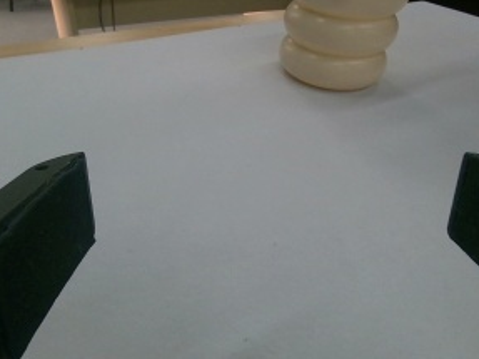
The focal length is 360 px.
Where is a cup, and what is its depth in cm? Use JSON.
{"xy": [344, 27], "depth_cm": 30.1}
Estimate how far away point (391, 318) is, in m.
0.16
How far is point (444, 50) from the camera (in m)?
0.45
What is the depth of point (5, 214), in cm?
6.1
